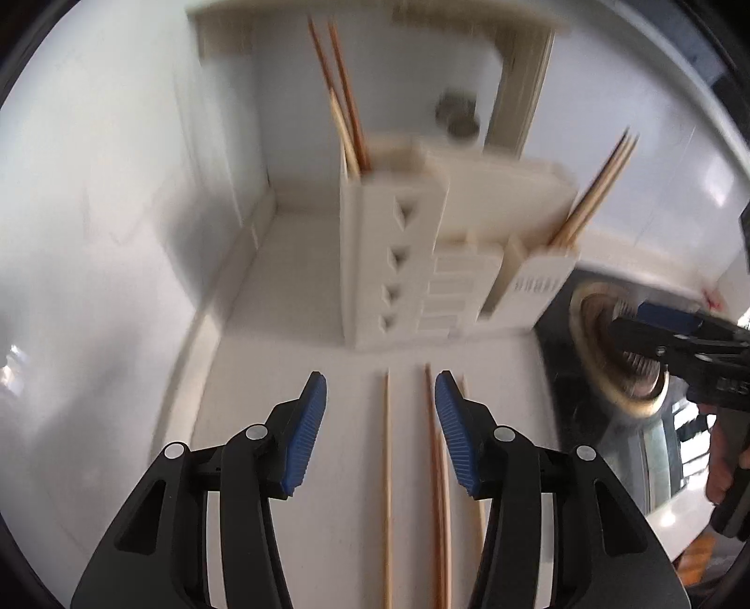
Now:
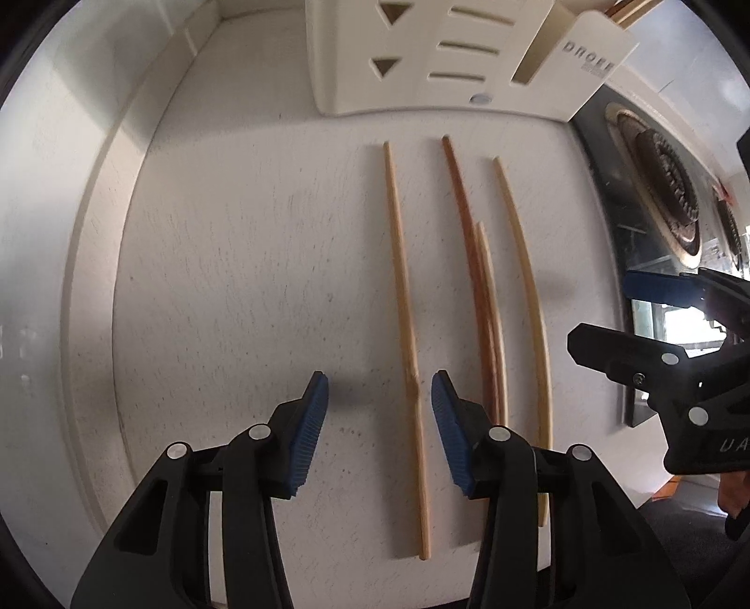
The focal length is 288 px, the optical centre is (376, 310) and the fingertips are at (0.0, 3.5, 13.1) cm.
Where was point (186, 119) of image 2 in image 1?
[251, 314]
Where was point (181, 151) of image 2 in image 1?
[248, 345]
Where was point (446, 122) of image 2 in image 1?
[430, 351]
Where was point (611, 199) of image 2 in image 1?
[559, 389]
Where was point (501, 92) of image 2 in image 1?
[469, 329]
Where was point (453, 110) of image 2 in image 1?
[437, 340]
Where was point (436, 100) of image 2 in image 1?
[423, 337]
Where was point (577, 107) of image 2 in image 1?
[536, 318]
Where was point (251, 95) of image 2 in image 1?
[300, 312]
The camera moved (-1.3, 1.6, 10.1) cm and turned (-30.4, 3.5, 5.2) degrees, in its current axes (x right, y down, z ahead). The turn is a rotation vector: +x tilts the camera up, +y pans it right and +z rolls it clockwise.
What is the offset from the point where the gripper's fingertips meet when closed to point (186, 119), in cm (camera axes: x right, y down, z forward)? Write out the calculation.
Same point in image 1: (251, 314)
Lens distortion: too large to triangulate
Depth ≈ 14.1 cm
Right of the camera ≈ -13.9 cm
Down from the camera ≈ -14.1 cm
From the fingertips = (right, down, depth) − fingertips = (-13.9, -14.1, 14.1) − (0.0, 3.5, 13.1) = (-13.9, -17.6, 1.0) cm
Between the fingers? no
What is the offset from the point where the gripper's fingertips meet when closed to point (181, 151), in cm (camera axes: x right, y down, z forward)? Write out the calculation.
Same point in image 1: (248, 345)
Lens distortion: too large to triangulate
Depth ≈ 13.8 cm
Right of the camera ≈ -13.1 cm
Down from the camera ≈ -10.7 cm
From the fingertips = (right, down, depth) − fingertips = (-13.1, -10.7, 13.8) − (0.0, 3.5, 13.1) = (-13.1, -14.2, 0.7) cm
Between the fingers? no
